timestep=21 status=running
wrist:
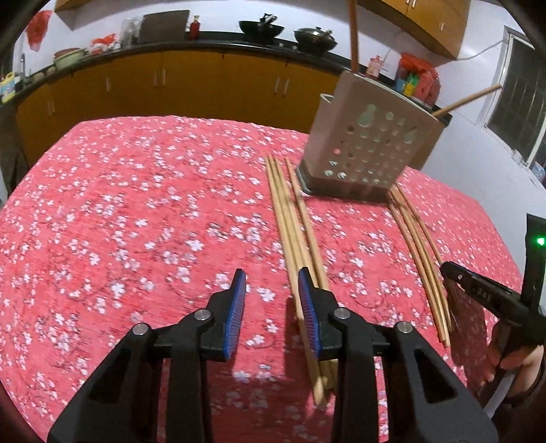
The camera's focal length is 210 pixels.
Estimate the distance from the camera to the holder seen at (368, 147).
0.197 m

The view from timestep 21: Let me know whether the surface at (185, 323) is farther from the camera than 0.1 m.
No

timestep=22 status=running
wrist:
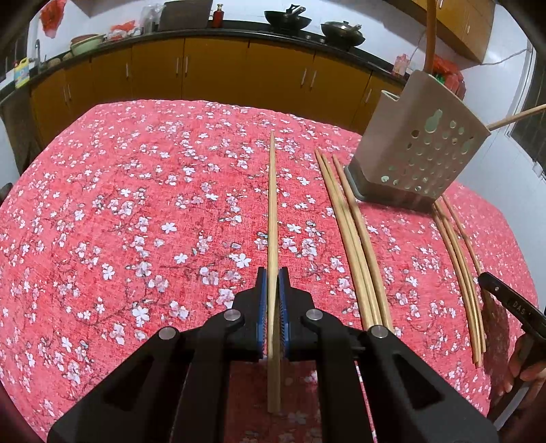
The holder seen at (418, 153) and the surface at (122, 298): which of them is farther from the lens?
The holder seen at (418, 153)

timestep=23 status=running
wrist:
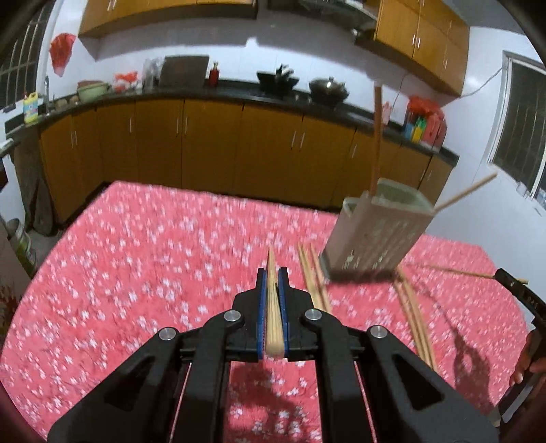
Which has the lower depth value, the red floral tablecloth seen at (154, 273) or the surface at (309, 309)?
The surface at (309, 309)

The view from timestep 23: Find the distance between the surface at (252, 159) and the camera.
1.339 m

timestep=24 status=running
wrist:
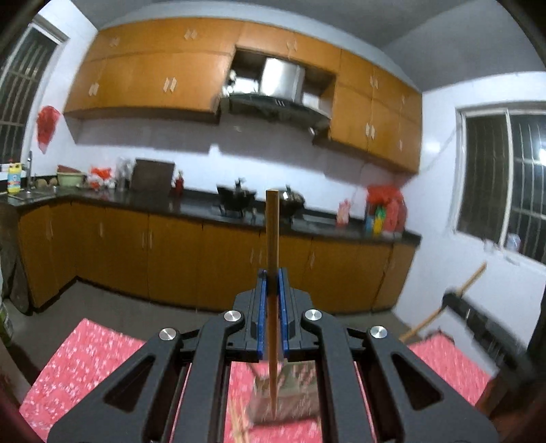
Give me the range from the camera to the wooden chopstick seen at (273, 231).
0.104 m

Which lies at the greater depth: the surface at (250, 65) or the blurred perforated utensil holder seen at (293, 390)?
The surface at (250, 65)

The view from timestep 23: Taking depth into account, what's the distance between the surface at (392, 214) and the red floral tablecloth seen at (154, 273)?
0.305 m

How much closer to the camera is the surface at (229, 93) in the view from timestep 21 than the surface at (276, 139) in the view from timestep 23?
0.181 m

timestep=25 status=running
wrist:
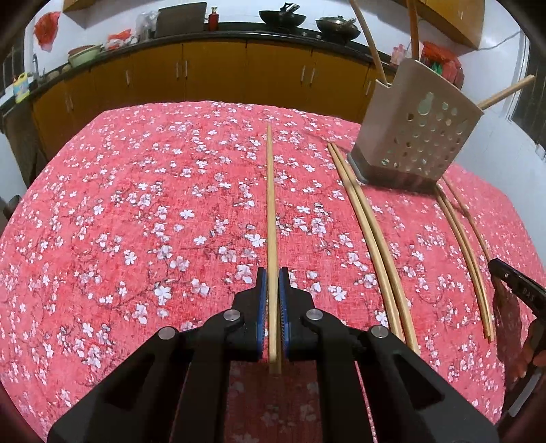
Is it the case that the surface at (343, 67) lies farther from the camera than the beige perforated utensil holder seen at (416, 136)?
Yes

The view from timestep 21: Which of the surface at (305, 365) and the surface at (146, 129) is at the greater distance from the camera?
The surface at (146, 129)

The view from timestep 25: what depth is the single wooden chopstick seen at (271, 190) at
0.175 m

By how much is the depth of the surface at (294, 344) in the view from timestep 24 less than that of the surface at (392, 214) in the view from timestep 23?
0.153 m

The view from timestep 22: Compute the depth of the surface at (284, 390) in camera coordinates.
0.086 m

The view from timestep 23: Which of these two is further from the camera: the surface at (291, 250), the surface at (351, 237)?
The surface at (291, 250)

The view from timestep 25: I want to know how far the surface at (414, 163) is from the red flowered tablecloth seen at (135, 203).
0.281 m

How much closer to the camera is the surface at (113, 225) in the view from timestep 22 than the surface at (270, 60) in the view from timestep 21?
0.832 m

